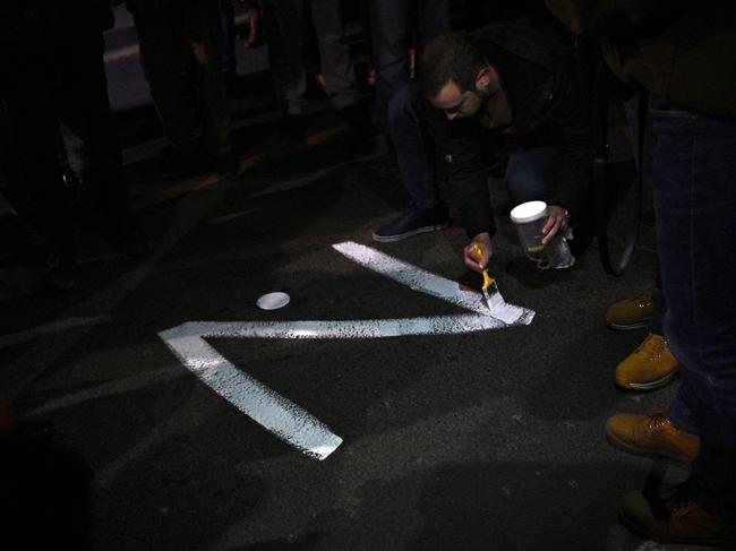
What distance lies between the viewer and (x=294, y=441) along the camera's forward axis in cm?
256

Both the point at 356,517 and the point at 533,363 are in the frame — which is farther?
the point at 533,363

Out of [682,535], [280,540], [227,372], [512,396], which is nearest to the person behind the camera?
[682,535]

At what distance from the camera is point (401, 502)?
222 centimetres

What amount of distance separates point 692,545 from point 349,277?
209 cm

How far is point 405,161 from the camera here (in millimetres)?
3797

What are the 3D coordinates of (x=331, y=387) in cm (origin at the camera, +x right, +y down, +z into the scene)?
(-14, 44, 282)

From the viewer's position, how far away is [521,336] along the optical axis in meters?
2.91

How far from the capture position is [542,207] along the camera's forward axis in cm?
281

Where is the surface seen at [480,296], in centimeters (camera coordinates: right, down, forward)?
(51, 10, 325)

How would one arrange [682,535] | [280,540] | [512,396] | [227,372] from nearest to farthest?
1. [682,535]
2. [280,540]
3. [512,396]
4. [227,372]

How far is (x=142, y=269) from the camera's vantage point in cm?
418

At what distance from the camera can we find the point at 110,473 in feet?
8.56

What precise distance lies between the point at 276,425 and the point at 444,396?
24.8 inches

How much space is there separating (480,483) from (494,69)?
5.55 ft

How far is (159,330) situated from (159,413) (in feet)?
2.27

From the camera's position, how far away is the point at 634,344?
2.74 m

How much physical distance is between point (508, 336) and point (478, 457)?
2.32ft

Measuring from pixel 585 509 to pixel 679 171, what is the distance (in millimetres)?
1087

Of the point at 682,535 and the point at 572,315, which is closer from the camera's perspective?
the point at 682,535

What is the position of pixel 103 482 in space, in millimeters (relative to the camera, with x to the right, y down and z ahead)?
(-948, 743, 2574)

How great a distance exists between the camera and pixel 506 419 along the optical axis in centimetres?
249
